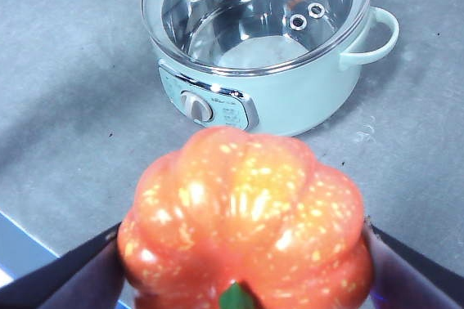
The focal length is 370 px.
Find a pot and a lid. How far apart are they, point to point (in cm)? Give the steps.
Pot: at (258, 47), depth ≈ 50.7 cm
Lid: at (263, 20), depth ≈ 50.3 cm
Offset across the image ≈ 3.5 cm
Depth offset = 50.7 - 50.3 = 0.4 cm
Distance = √(offset across the image² + depth offset²) = √(3.5² + 0.4²) = 3.5 cm
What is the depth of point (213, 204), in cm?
8.9
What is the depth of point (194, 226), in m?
0.089
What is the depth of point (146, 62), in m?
0.544
